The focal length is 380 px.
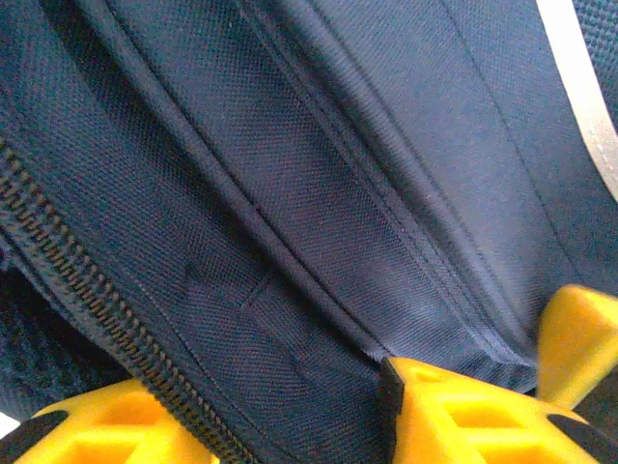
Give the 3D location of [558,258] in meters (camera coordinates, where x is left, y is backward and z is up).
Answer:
(-0.078, -0.114, -0.007)

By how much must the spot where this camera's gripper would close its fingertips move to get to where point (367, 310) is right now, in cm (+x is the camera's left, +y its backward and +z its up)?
(-1.5, 0.0, 1.6)

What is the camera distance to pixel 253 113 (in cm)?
7.6

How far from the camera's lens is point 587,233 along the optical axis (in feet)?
0.384

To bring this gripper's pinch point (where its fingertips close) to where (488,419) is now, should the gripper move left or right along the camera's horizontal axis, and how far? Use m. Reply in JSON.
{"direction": "right", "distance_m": 0.034}

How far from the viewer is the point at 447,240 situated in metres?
0.092

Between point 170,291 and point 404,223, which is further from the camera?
point 404,223

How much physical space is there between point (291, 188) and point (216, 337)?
3.4cm

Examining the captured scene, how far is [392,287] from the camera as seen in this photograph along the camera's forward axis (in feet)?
0.314

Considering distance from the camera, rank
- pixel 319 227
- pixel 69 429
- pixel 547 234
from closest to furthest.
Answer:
pixel 69 429, pixel 319 227, pixel 547 234

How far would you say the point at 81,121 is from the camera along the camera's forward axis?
0.061 metres

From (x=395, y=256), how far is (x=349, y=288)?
0.014 meters

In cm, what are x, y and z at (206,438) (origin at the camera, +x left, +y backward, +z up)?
(1.6, -6.1, -3.3)

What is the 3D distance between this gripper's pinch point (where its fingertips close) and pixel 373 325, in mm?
21

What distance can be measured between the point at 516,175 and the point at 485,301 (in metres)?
0.035

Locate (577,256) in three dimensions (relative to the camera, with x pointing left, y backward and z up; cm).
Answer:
(-8.6, -11.8, -0.7)

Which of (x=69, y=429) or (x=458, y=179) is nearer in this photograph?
(x=69, y=429)

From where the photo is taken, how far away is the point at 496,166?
3.86 inches

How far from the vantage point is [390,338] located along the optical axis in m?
0.098

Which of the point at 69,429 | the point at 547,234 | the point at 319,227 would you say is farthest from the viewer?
the point at 547,234

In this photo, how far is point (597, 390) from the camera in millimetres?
88

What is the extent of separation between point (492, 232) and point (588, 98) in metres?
0.047

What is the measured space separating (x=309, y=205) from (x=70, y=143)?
46 millimetres

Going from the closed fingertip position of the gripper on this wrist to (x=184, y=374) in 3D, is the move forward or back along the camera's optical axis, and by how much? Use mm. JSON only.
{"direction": "back", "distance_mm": 35}

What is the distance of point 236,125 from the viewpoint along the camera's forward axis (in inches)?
2.96

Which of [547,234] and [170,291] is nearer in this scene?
[170,291]
